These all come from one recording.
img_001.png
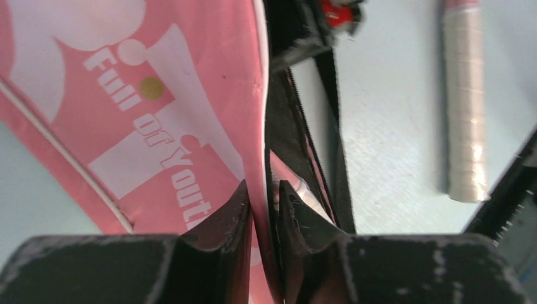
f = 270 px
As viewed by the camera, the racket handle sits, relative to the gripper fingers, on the right.
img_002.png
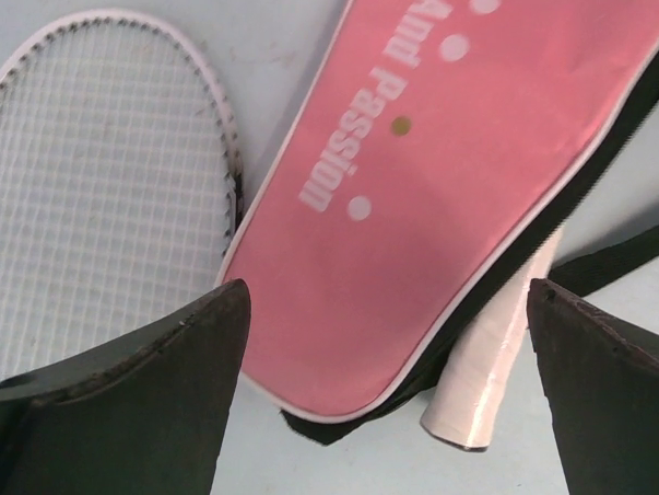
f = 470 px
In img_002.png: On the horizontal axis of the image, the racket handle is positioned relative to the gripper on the right.
